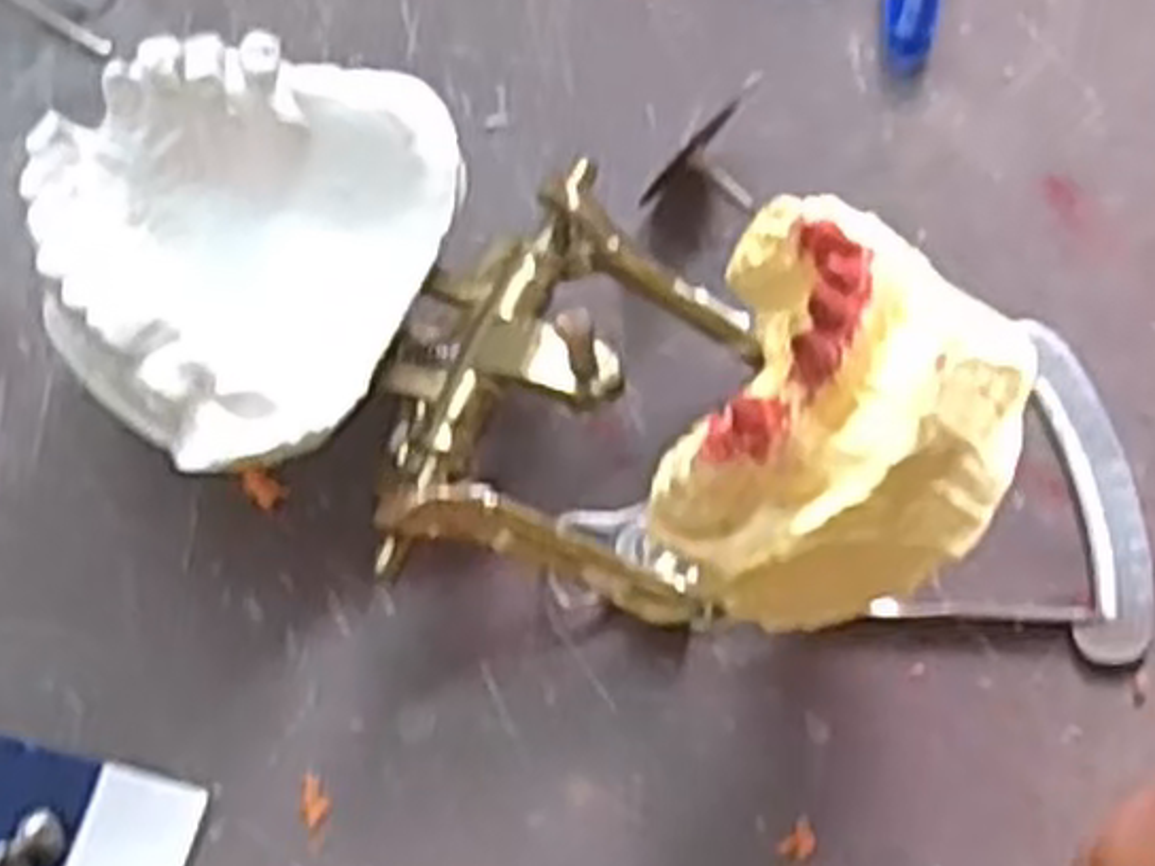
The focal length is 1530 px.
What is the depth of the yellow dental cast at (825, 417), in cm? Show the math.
Edges: (877, 215), (735, 622)
Actual span ~ 5.5 cm
Apparent span = sqrt((877 - 735)**2 + (622 - 215)**2) = 431 px
Distance from the camera = focal length * actual span / apparent span = 1530 * 5.5 / 431 = 19.5 cm
